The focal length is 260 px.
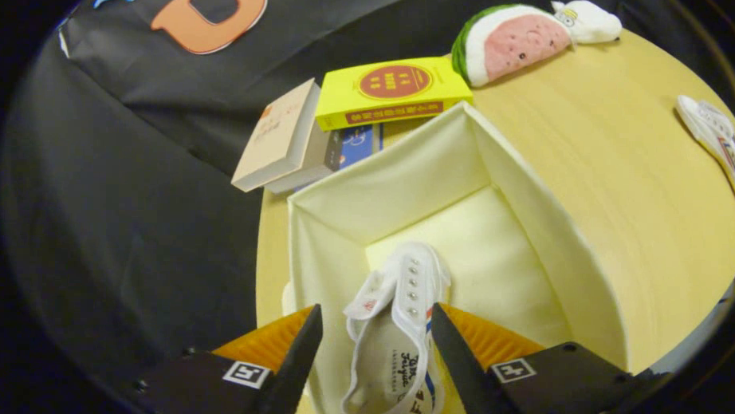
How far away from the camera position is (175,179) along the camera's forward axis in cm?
64.9

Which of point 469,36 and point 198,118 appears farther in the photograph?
point 198,118

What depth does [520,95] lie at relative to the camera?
35.5 centimetres

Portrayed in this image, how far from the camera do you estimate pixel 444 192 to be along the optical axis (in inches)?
11.04

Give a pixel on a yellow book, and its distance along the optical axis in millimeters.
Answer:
[389,92], 389 millimeters

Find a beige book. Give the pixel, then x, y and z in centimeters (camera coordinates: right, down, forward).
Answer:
(277, 135), at (-16.9, -15.1, 44.2)

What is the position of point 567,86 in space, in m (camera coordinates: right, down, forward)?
(0.363, -0.248, 0.307)

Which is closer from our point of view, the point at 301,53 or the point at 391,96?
the point at 391,96

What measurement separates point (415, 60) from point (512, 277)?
47.1 cm

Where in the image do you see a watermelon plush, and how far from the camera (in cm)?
(513, 43), 30.2 cm

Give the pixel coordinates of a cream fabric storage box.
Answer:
(549, 239)

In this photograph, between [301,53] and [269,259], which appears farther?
[301,53]

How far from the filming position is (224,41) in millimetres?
454

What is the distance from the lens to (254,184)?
0.470 meters

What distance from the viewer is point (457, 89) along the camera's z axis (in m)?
0.366

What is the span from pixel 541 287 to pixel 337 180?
23.7cm

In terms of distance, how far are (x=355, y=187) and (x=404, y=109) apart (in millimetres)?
223

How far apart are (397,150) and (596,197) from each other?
25.4 centimetres

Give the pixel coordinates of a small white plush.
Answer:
(588, 21)

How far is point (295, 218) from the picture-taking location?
0.234 m

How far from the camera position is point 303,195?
0.238 meters

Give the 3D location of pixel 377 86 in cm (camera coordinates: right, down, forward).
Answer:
(1.5, -23.9, 40.1)
